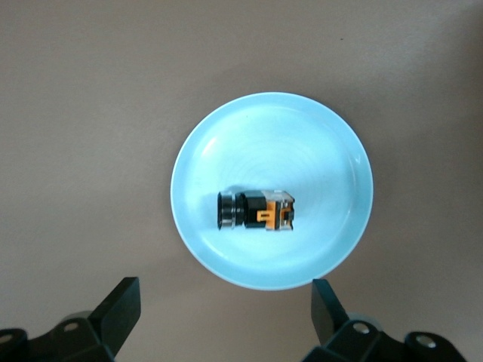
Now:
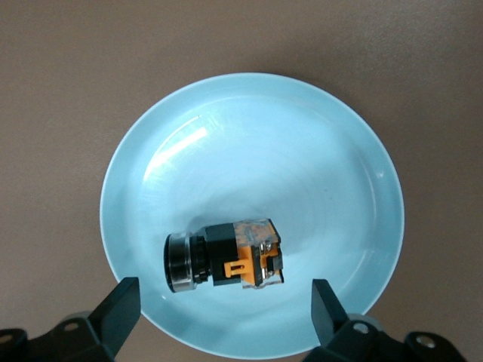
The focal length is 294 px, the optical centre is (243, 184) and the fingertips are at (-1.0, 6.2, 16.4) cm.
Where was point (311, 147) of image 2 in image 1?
[318, 146]
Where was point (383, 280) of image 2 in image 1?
[357, 236]
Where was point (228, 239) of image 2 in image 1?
[260, 196]
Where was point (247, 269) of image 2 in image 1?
[271, 217]
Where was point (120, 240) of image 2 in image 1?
[180, 195]
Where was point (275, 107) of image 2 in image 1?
[298, 116]
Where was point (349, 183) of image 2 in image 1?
[339, 173]
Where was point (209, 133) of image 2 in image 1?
[251, 129]
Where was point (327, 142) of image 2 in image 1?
[328, 144]
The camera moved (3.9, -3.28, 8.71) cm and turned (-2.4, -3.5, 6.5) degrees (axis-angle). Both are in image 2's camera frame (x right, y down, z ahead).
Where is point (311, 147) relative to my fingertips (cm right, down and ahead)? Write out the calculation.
In image 1: (318, 146)
Lens distortion: small
Corrected for the turn = (318, 146) rotated by (2.4, 3.5, -6.5) degrees = (332, 123)
Disparity in y = 123 - 147 = -24 px
Pixels from centre = 123 - 184 = -61 px
Depth = (focal length · move down - pixels from centre · move ahead) / disparity = (294 · (-3.28) - (-61) · 8.71) / (-24) = (-964.32 - (-531.31)) / (-24) = -433.01 / (-24) = 18.0 cm
Right of the camera = (x - centre x) · depth / focal length = (311 - 243) · 18.0 / 294 = 4.2 cm
Down from the camera = (y - centre y) · depth / focal length = (147 - 184) · 18.0 / 294 = -2.3 cm
From the fingertips = (right, down, depth) - fingertips = (4.2, -2.3, 18.0) - (-1.0, 6.2, 16.4) = (5.2, -8.5, 1.6) cm
If I closed now, would that point be between the fingertips? no
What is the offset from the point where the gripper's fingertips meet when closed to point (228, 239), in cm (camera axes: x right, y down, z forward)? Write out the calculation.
In image 1: (260, 196)
Lens distortion: small
Corrected for the turn = (260, 196) rotated by (2.4, 3.5, -6.5) degrees = (279, 181)
Disparity in y = 181 - 239 = -58 px
Pixels from centre = 181 - 184 = -3 px
Depth = (focal length · move down - pixels from centre · move ahead) / disparity = (294 · (-3.28) - (-3) · 8.71) / (-58) = (-964.32 - (-26.13)) / (-58) = -938.19 / (-58) = 16.2 cm
Right of the camera = (x - centre x) · depth / focal length = (228 - 243) · 16.2 / 294 = -0.8 cm
Down from the camera = (y - centre y) · depth / focal length = (239 - 184) · 16.2 / 294 = 3.0 cm
From the fingertips = (right, down, depth) - fingertips = (-0.8, 3.0, 16.2) - (-1.0, 6.2, 16.4) = (0.2, -3.2, -0.2) cm
If I closed now, would that point be between the fingertips? no
